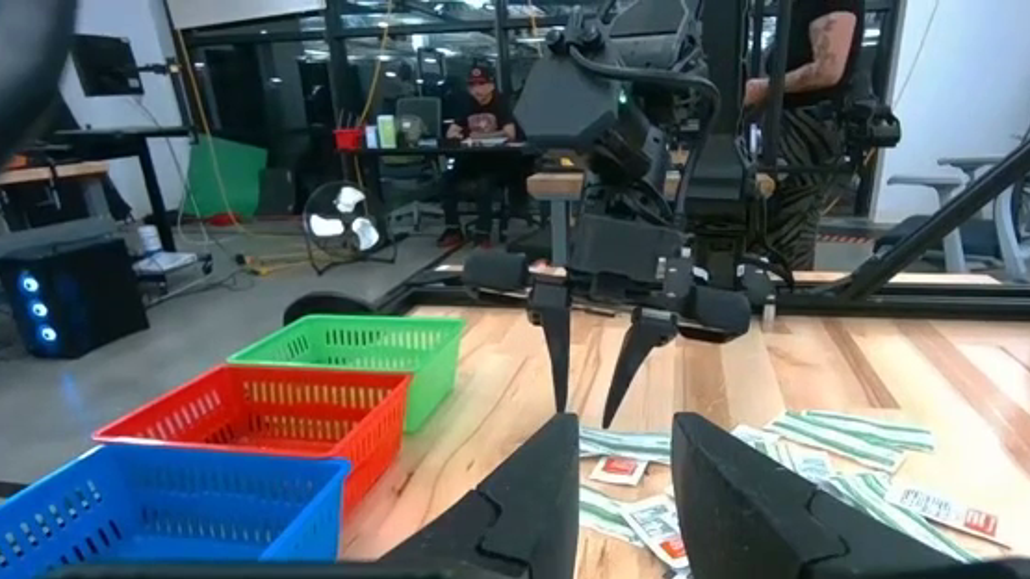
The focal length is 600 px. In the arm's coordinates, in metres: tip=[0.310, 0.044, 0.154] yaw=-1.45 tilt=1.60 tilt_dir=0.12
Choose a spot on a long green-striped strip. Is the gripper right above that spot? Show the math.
Long green-striped strip: pixel (802, 433)
Where the gripper would land: below the picture
Gap right in the picture ≈ 0.143 m
Gap up in the picture ≈ 0.291 m
Picture right, in the arm's axes = (cos(yaw), sin(yaw)) = (cos(-1.45), sin(-1.45)) = (0.121, -0.993)
Picture up, in the arm's axes = (-sin(yaw), cos(yaw)) = (0.993, 0.121)
Move = gap right * picture right + gap up * picture up = 0.143 * (0.121, -0.993) + 0.291 * (0.993, 0.121) = (0.306, -0.107) m
Goal = tip + move = (0.310, 0.044) + (0.306, -0.107) = (0.616, -0.063) m
Distance to move = sqrt(0.306^2 + (-0.107)^2) = 0.324 m
Lined up (within 0.02 m)? 0.324 >= 0.02, so no
